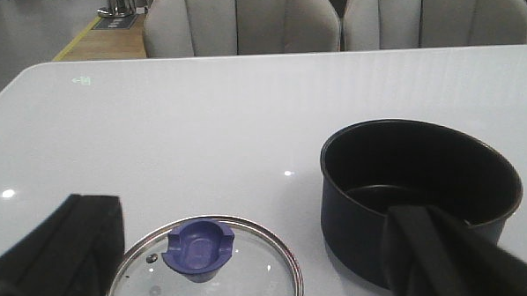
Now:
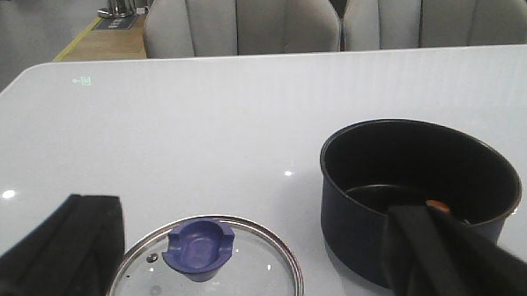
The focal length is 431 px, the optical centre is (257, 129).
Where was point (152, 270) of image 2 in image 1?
[151, 270]
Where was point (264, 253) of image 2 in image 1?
[264, 253]
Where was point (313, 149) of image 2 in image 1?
[313, 149]
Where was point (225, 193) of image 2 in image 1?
[224, 193]
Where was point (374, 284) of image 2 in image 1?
[374, 284]
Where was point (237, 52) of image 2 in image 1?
[237, 52]
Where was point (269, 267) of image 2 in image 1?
[269, 267]
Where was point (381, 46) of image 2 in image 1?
[381, 46]
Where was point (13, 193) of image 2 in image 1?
[13, 192]
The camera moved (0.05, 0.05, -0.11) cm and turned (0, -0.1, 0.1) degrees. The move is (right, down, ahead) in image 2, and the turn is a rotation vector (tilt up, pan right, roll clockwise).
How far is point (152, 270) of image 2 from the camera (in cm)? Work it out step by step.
Same point in image 1: (151, 270)
Lens distortion: small
With the camera's turn undone = (151, 270) rotated by (0, 0.1, -0.1) degrees = (152, 270)
Disparity in x = 152 - 152 = 0 px, too small to triangulate
Depth ≈ 40.8 cm
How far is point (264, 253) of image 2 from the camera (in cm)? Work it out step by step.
Same point in image 1: (264, 253)
Lens distortion: small
With the camera's turn undone = (264, 253) rotated by (0, 0.1, -0.1) degrees = (265, 253)
Disparity in x = 265 - 264 = 1 px, too small to triangulate
Depth ≈ 42.1 cm
